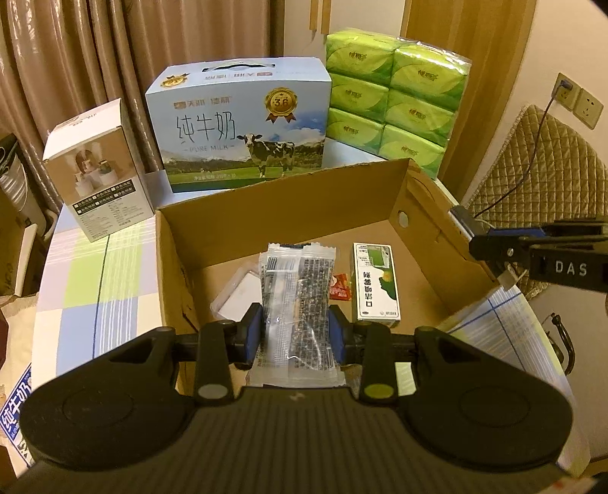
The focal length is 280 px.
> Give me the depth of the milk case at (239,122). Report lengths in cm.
Roughly 39.0cm
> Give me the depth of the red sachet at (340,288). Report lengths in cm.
Roughly 36.7cm
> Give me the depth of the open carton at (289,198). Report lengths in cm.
Roughly 34.0cm
